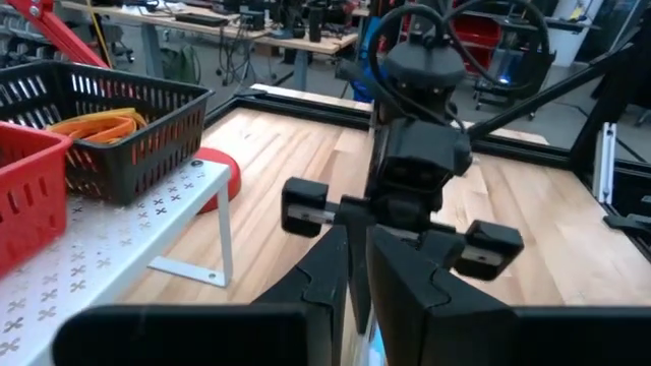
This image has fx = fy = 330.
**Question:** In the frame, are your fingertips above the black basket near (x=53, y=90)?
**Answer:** No.

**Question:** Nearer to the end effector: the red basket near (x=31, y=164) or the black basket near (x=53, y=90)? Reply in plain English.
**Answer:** Of the red basket near (x=31, y=164) and the black basket near (x=53, y=90), the fingertips are closer to the red basket.

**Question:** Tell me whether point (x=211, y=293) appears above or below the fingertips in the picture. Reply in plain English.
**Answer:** Point (x=211, y=293) appears below the fingertips in the picture.

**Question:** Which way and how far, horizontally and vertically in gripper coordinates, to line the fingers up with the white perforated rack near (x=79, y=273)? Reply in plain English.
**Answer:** The alignment correction needed for the white perforated rack near (x=79, y=273) in the tool frame is 13.7cm left and 4.3cm down.

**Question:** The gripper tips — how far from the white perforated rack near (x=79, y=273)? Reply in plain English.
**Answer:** The straight-line distance between the gripper tips and the white perforated rack near (x=79, y=273) is 15.0cm.

